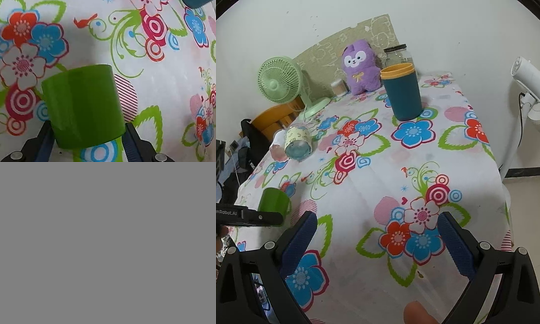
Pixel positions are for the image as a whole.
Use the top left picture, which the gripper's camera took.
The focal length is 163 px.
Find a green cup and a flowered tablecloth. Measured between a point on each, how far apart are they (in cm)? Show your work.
Green cup: pixel (83, 107), depth ≈ 9.1 cm
Flowered tablecloth: pixel (59, 35), depth ≈ 15.2 cm
Gap in the image plane ≈ 6.4 cm
Depth gap = 15.2 - 9.1 = 6.1 cm
Straight-line distance = sqrt(gap in the image plane^2 + depth gap^2) = sqrt(6.4^2 + 6.1^2) = 8.8 cm
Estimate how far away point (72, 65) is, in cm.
15.1
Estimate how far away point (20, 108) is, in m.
0.129
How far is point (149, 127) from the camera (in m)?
0.166
